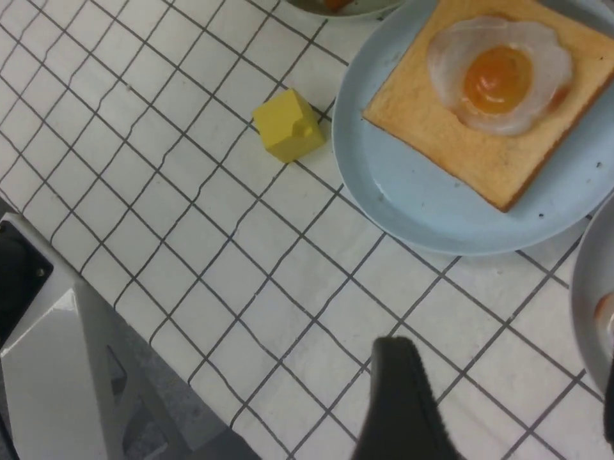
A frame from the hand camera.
(1) Is the point at x=53, y=205 nearer to the camera than the point at x=449, y=27, or the other way round?
(1) the point at x=449, y=27
(2) the point at x=53, y=205
Solution: (1) the point at x=449, y=27
(2) Is the point at x=549, y=87 nearer to the camera than the point at x=266, y=246, or the other way round?
(1) the point at x=549, y=87
(2) the point at x=266, y=246
Solution: (1) the point at x=549, y=87
(3) what depth is the point at x=249, y=125 at
(1) 32.8 inches
(2) 18.3 inches
Solution: (2) 18.3 inches
(4) Tell me the distance from the viewpoint to the point at x=289, y=96.
(1) 32.3 inches
(2) 16.3 inches
Solution: (2) 16.3 inches
